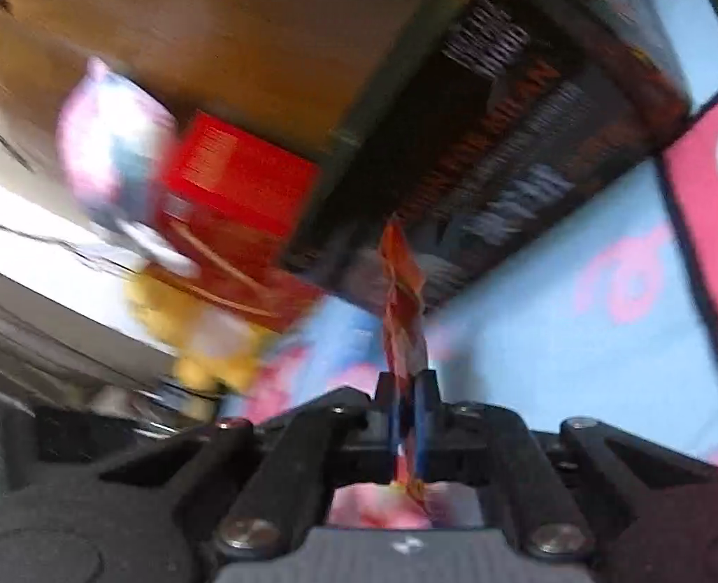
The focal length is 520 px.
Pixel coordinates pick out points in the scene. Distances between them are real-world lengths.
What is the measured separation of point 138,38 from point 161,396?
27.79 inches

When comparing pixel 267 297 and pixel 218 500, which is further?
pixel 267 297

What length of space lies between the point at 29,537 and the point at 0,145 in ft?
2.655

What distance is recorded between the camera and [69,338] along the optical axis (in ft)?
3.125

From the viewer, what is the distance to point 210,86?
0.421 metres

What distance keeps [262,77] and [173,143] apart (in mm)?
143

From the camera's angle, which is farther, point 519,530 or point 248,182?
point 248,182

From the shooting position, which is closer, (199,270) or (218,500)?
(218,500)

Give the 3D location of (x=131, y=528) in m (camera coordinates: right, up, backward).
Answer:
(-0.030, -0.030, -0.057)

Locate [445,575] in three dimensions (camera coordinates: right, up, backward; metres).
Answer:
(0.009, -0.032, -0.052)

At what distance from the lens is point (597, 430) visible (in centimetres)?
8.1

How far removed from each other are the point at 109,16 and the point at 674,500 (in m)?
0.473

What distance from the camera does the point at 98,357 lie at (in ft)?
3.234

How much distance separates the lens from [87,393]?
3.662 feet

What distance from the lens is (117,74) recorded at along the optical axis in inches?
17.25

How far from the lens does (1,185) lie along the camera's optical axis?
77.0cm

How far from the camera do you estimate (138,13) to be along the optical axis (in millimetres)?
349
